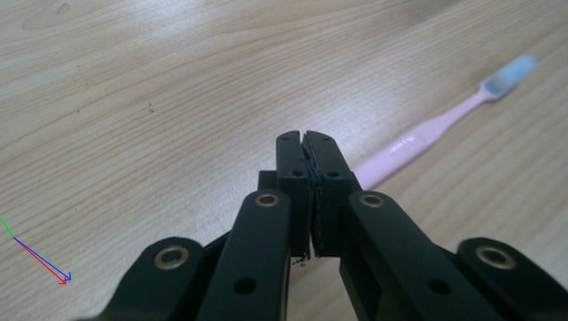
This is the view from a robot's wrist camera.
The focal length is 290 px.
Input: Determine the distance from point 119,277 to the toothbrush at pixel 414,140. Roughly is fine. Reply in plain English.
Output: Point 119,277 and the toothbrush at pixel 414,140 sit about 16 cm from each other.
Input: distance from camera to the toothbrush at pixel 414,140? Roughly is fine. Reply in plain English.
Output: Measured from the camera, the toothbrush at pixel 414,140 is 16 cm away.
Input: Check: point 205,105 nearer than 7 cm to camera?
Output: No
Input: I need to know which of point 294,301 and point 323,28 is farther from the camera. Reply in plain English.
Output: Depth comparison of point 294,301 and point 323,28: the farther is point 323,28.
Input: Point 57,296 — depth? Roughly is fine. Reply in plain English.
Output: The camera sees point 57,296 at a depth of 12 cm.
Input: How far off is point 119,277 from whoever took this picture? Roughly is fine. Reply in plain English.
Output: The distance from the camera to point 119,277 is 12 cm.
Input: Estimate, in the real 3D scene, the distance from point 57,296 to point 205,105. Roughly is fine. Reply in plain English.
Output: Point 57,296 and point 205,105 sit about 11 cm from each other.
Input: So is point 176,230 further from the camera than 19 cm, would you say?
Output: No
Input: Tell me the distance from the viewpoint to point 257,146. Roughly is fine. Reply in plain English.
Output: The z-distance from the camera to point 257,146 is 15 cm.
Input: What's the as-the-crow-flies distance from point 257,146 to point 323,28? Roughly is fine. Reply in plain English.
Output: The distance of point 257,146 from point 323,28 is about 9 cm.
